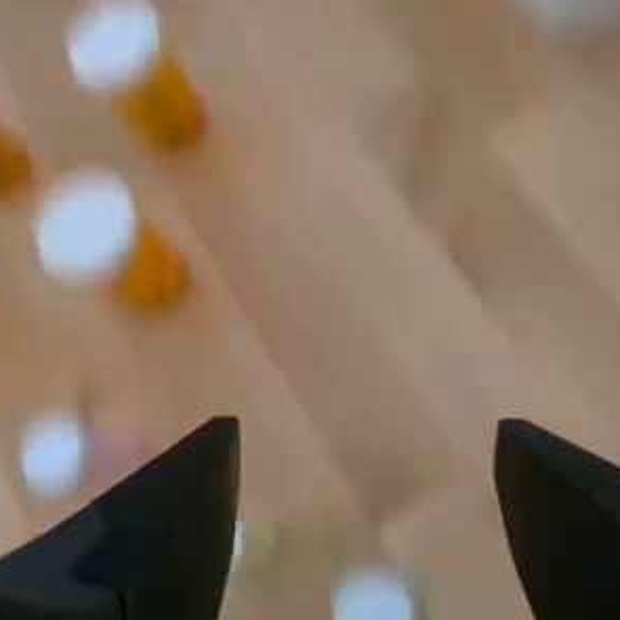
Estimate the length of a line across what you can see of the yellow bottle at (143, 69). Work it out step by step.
Real size ~ 3.9 cm
Edge pixels: (95, 93), (171, 56)
Size in pixels = sqrt((171 - 95)**2 + (93 - 56)**2) = 85 px
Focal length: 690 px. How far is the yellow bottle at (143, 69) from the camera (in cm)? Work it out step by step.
Depth = focal length * real size / size in pixels = 690 * 3.9 / 85 = 31.7 cm
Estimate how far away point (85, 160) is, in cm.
38.2
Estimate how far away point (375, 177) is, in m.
0.335
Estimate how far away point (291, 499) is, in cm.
29.8
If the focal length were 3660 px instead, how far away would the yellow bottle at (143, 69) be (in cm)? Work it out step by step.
Depth = focal length * real size / size in pixels = 3660 * 3.9 / 85 = 167.9 cm
